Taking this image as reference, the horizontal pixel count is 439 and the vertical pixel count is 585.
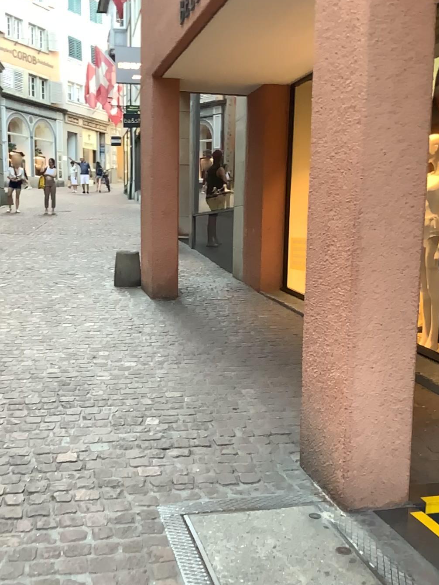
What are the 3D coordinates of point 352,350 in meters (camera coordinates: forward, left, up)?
(2.83, -0.53, -0.24)

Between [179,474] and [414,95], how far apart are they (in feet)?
6.13

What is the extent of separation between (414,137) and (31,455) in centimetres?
221

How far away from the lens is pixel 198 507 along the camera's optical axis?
2815 millimetres

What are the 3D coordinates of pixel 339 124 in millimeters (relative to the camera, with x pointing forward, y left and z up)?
(2796, -468, 656)

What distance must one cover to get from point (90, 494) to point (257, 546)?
30.7 inches

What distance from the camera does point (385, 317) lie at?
9.20ft

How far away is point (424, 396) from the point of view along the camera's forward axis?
14.1 ft

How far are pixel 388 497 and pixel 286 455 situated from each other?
63cm

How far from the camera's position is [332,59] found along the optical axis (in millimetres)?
2799

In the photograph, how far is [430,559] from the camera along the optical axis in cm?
248

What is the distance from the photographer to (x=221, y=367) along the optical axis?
474 centimetres

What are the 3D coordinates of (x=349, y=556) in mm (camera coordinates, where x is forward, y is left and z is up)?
(2479, -465, -947)

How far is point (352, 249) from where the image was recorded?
9.25 ft

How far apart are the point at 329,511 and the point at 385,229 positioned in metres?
1.15

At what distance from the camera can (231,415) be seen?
12.6 feet

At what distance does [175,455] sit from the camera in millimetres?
3327

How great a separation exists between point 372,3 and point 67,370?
2.98 meters
